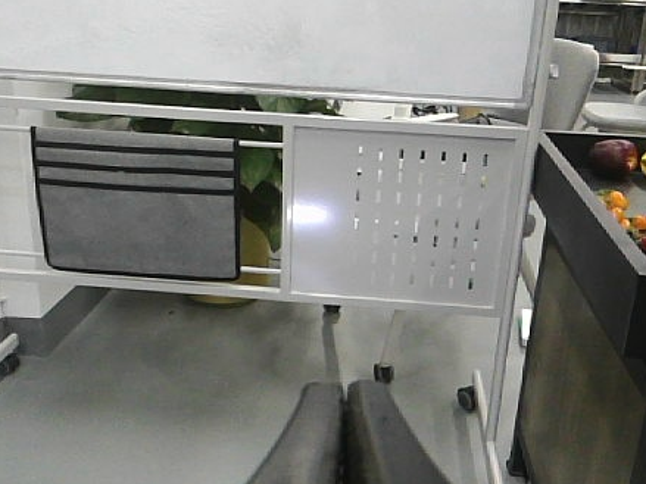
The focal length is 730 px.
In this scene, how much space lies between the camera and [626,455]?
2.995ft

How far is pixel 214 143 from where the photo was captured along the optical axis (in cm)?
139.8

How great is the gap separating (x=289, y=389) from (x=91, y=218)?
2.376ft

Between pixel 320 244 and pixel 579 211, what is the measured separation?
57.4 cm

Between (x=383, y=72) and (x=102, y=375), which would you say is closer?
(x=383, y=72)

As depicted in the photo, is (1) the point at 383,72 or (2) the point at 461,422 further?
(2) the point at 461,422

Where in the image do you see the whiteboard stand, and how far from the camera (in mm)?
(408, 218), 1420 mm

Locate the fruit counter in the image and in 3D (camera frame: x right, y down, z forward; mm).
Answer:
(640, 277), at (344, 38, 781)

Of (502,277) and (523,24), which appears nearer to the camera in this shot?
(523,24)

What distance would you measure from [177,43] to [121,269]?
0.476 metres

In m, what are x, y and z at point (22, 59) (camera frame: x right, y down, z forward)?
(-0.560, -0.341, 1.392)

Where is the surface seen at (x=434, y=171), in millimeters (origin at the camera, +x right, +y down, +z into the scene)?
(212, -134, 1381)

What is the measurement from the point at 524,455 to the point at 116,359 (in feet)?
3.721

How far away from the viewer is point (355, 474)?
9.8cm

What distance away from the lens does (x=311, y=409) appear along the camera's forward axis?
10.5cm

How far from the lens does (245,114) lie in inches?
53.89

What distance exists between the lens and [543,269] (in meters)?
1.420

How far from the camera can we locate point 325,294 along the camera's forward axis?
1.493m

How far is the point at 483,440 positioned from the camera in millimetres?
1592
